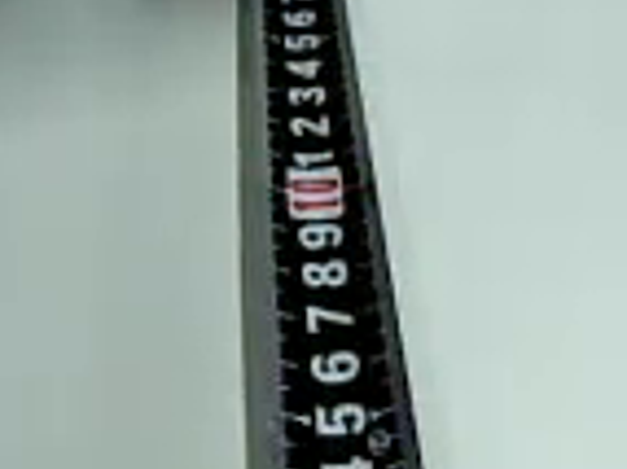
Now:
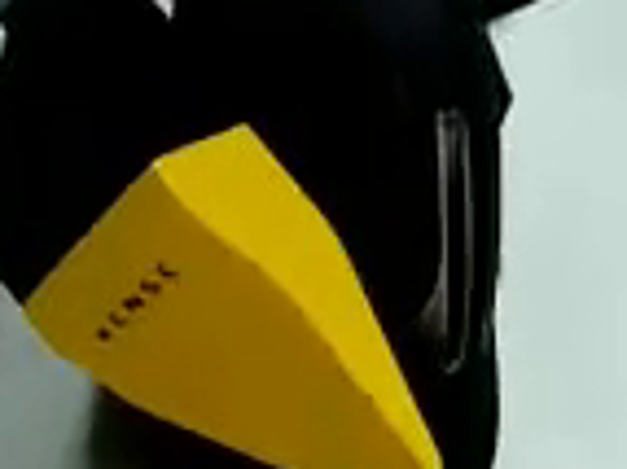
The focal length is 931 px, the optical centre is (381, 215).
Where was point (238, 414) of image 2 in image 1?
out of view
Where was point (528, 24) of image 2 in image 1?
out of view
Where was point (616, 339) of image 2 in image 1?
out of view
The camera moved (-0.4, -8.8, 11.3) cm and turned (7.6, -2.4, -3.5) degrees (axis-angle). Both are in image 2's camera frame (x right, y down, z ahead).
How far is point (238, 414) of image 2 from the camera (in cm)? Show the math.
In image 1: out of view, so can't triangulate
Depth by eye ≈ 10.8 cm
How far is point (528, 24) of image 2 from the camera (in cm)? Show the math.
In image 1: out of view, so can't triangulate
Depth by eye ≈ 27.9 cm
